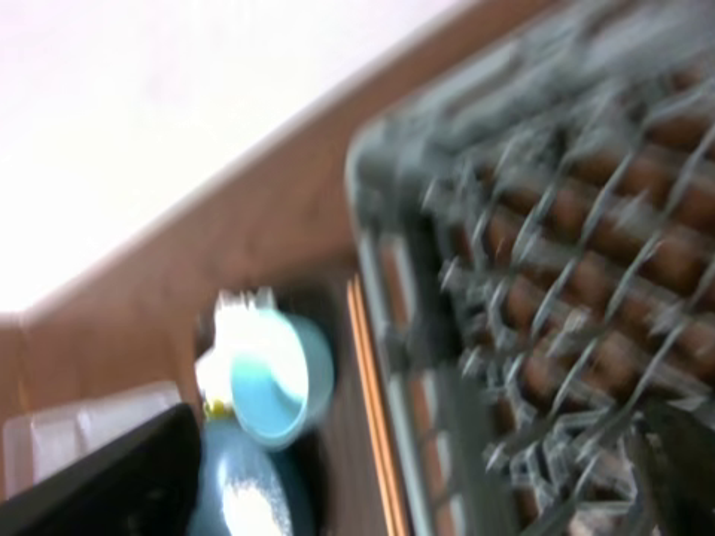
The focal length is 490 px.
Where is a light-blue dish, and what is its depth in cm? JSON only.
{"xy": [283, 371], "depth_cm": 50.1}
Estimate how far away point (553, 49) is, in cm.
27.2
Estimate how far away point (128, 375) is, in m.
0.721
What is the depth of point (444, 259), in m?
0.379
